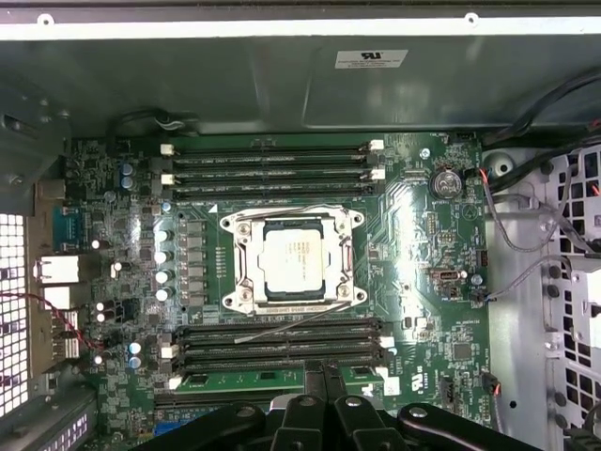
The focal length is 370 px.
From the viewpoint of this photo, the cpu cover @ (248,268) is 0.260 m away.
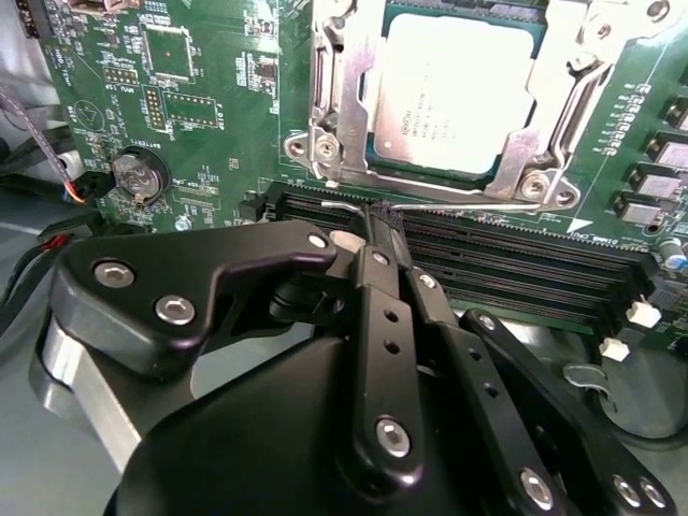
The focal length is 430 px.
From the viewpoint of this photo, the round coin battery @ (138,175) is 0.171 m away.
